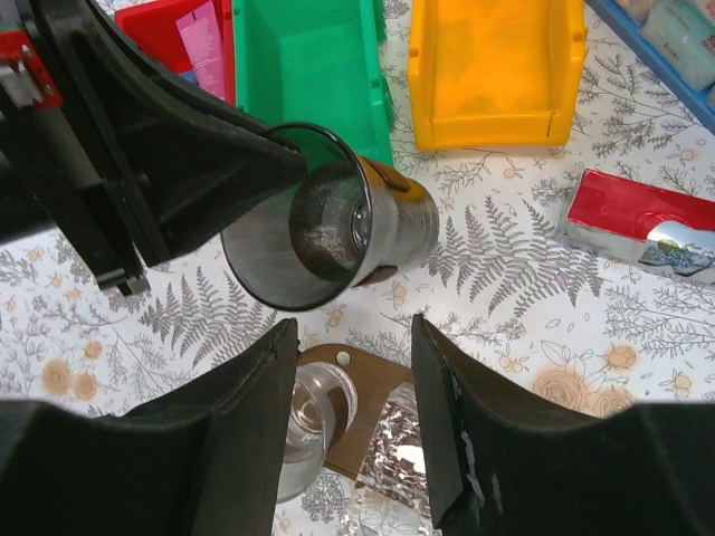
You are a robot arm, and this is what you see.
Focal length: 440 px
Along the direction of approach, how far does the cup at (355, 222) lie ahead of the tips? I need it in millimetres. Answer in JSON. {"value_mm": 101}
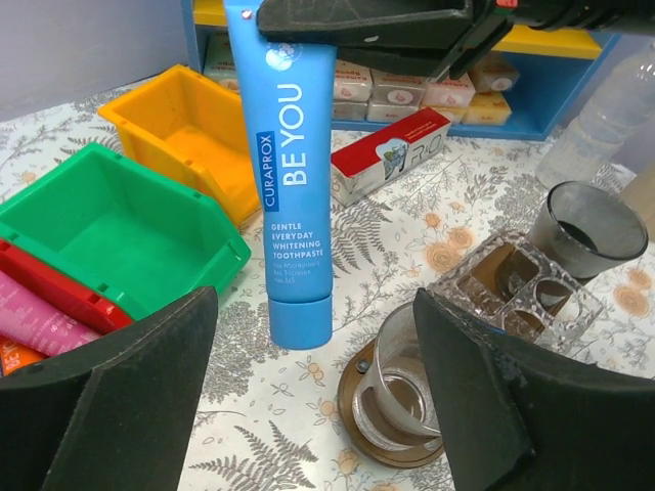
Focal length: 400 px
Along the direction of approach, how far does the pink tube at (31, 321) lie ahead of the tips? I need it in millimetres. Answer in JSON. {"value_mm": 66}
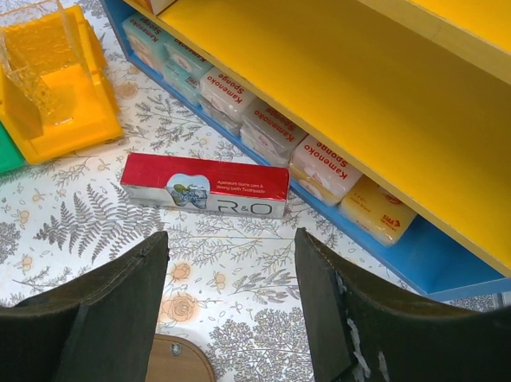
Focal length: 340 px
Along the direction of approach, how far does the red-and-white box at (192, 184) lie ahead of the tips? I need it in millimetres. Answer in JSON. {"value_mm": 166}
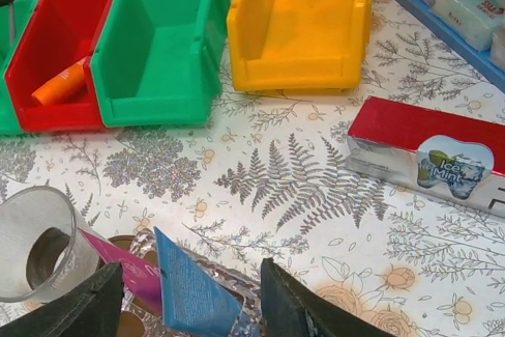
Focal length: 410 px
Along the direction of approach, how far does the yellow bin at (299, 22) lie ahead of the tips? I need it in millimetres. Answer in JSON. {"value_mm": 373}
